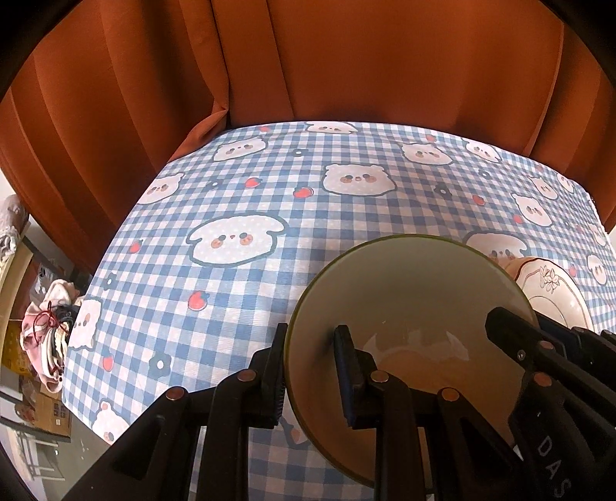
**Question:** How far back from the lens is pixel column 265, row 144? A rough figure will do.
**Answer:** Close to 373 millimeters.

**Question:** Compare the depth of the cream bowl at pixel column 404, row 293 and pixel column 293, row 290; which is closer to the camera?
**Answer:** The cream bowl at pixel column 404, row 293, I think.

**Question:** For this image, determine the depth of pixel column 175, row 117. A rough figure will do.
**Answer:** Approximately 397 millimeters.

**Question:** Checking: how far is pixel column 441, row 394 from my camera right now? A rough figure will do.
**Answer:** 63 millimeters.

